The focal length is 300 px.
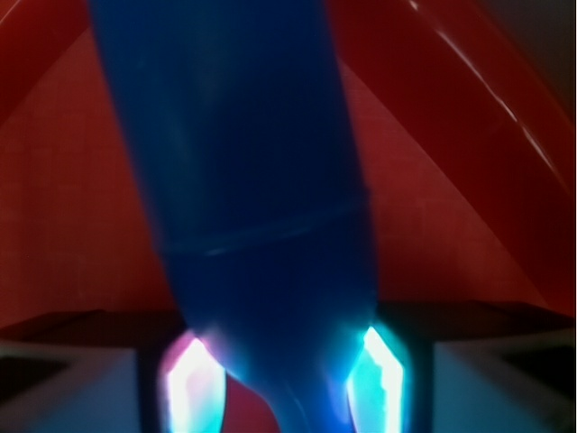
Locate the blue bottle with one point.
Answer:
(252, 180)

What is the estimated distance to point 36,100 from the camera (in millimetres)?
83

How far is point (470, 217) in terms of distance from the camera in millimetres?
86

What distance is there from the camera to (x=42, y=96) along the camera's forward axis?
8.3 centimetres

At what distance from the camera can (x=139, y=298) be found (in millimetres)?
86

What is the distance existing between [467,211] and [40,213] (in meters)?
0.128

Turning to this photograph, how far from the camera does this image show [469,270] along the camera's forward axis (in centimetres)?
8.6

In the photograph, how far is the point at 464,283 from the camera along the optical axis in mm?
86

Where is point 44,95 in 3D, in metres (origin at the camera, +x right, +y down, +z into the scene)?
(-0.069, -0.038, 0.083)

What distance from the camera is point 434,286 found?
86 millimetres

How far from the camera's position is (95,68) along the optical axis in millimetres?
83

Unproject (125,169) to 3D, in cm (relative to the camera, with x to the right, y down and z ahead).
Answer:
(-4.3, -1.5, 8.4)
